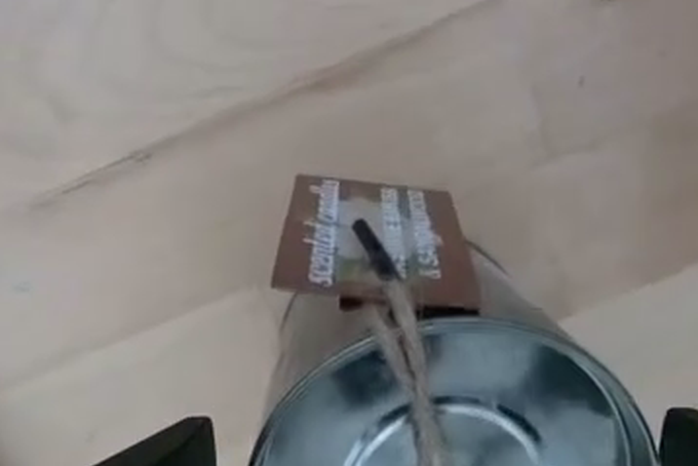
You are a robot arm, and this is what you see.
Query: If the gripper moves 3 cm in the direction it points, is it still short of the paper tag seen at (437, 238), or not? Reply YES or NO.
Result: NO
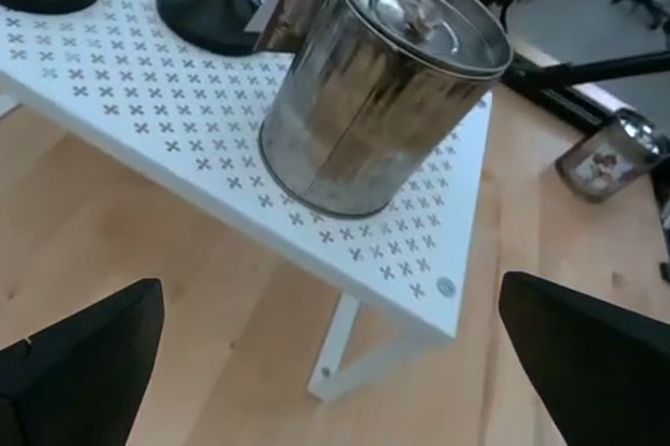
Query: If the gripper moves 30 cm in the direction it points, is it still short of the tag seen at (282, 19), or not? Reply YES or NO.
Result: NO
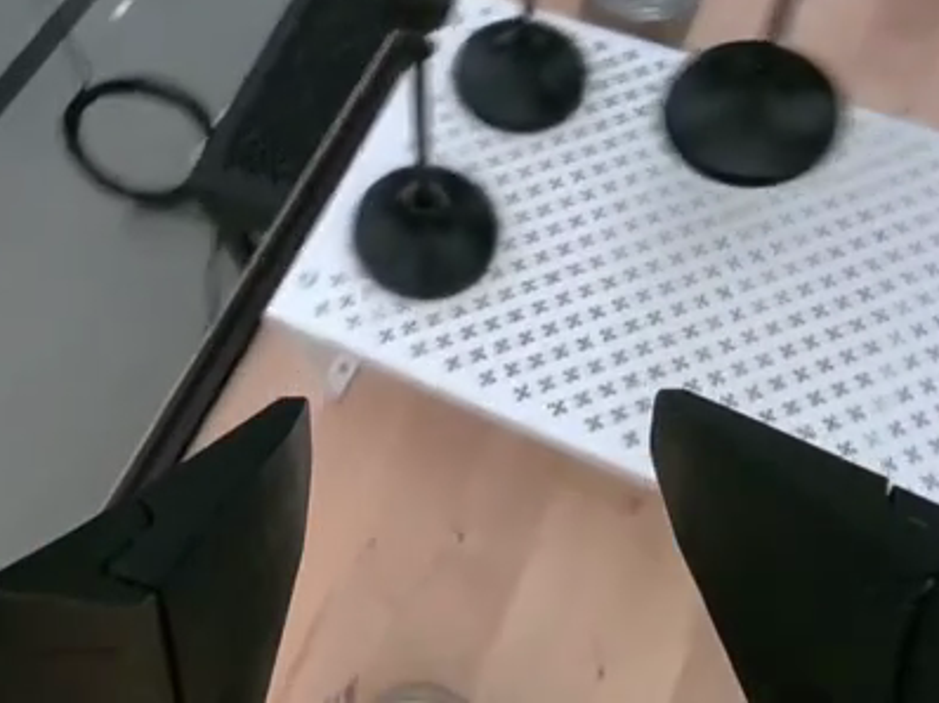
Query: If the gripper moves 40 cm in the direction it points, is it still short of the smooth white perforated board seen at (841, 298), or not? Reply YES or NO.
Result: NO
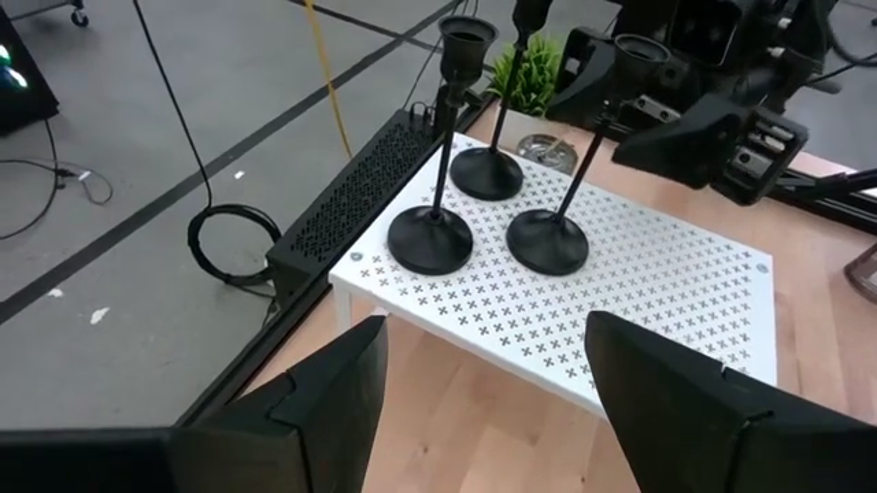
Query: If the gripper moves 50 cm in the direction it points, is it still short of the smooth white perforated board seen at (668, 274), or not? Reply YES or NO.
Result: NO
